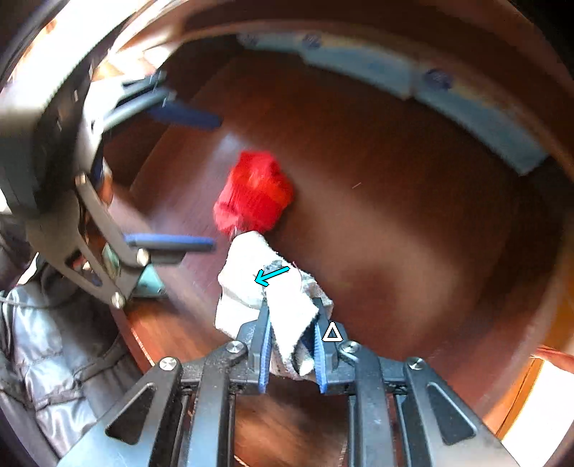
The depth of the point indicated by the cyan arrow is 0.115 m.
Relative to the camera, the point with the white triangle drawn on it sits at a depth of 0.091 m.
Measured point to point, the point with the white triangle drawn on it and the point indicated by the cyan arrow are 0.047 m apart.
